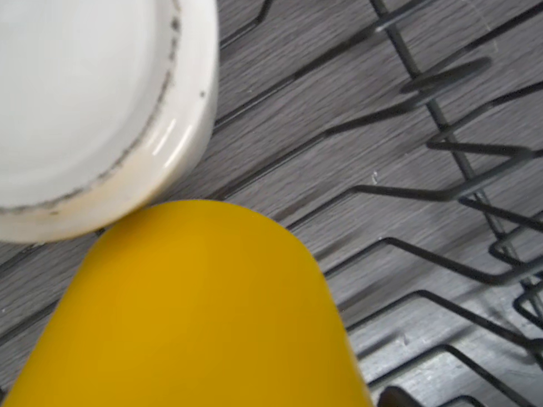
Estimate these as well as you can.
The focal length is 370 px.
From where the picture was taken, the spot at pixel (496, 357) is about 0.210 m away.
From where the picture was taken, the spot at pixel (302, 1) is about 0.174 m away.
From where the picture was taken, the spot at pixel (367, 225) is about 0.191 m away.
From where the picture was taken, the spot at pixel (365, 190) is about 0.183 m away.
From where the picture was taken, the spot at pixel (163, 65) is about 0.061 m away.
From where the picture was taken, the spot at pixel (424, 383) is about 0.203 m away.
